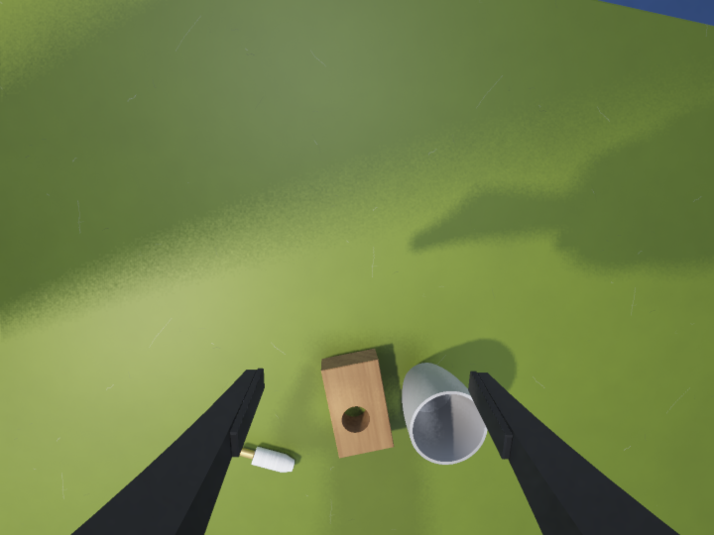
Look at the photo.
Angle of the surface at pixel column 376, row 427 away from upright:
90°
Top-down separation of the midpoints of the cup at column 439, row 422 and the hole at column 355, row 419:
53 millimeters
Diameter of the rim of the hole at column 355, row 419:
19 millimeters
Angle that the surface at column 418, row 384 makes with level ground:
86°
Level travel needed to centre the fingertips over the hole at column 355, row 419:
78 millimeters
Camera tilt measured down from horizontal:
80°
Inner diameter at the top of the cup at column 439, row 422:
42 millimeters
